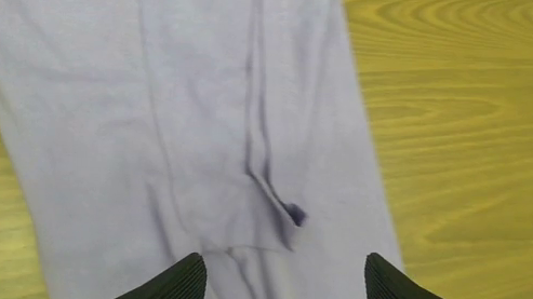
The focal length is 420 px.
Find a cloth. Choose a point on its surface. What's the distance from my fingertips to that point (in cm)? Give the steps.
Where the fingertips would meet: pixel (283, 257), depth ≈ 14.9 cm
Cloth: pixel (181, 110), depth ≈ 25.9 cm
Ahead = object depth - fingertip depth = 25.9 - 14.9 = 11.0 cm
Right of the fingertips ≈ -6.7 cm
Down from the fingertips ≈ -7.8 cm
Distance = √(ahead² + right² + down²) = √(11.0² + (-6.7)² + (-7.8)²) = 15.1 cm
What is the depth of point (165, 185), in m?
0.255
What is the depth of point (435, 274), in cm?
32.0
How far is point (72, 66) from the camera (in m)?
0.238
